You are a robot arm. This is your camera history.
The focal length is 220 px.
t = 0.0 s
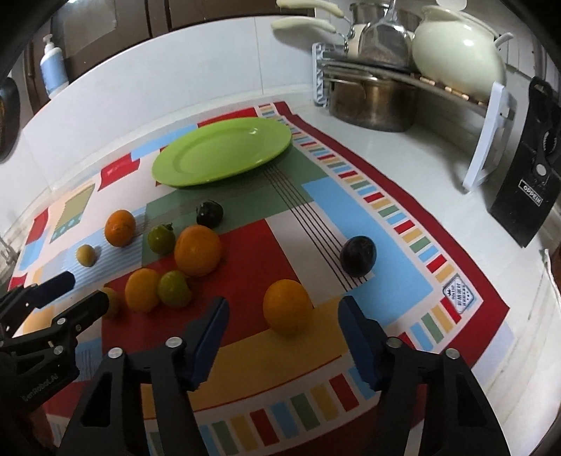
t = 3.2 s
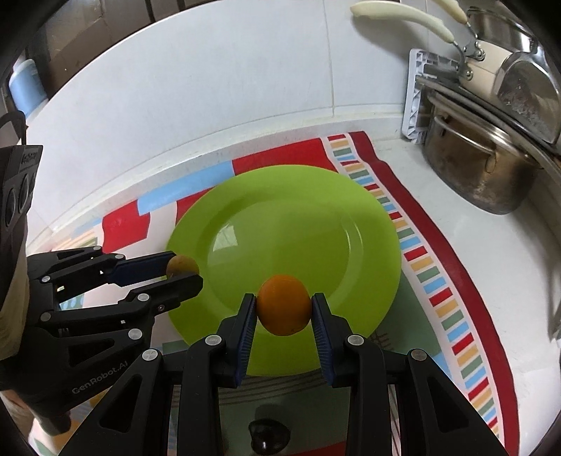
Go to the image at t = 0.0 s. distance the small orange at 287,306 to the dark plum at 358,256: 6.2 centimetres.
